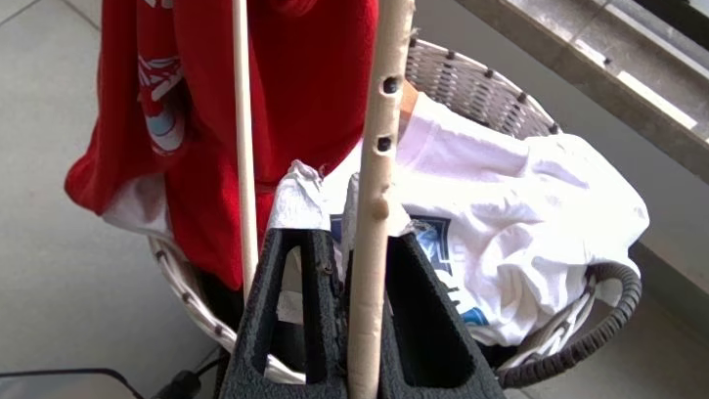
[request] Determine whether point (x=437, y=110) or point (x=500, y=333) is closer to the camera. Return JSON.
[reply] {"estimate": "point (x=500, y=333)"}
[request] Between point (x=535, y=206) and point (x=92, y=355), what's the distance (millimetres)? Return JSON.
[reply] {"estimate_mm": 559}
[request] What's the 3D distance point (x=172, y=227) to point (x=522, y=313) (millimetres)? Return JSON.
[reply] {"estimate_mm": 281}
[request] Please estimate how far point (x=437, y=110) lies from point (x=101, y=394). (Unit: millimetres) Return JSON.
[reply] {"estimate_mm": 385}
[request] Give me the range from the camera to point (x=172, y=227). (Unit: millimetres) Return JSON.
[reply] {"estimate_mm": 483}
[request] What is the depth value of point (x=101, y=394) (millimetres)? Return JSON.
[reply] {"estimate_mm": 515}
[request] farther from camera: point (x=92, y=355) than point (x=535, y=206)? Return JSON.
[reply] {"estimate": true}
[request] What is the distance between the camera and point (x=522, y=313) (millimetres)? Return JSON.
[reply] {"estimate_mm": 510}
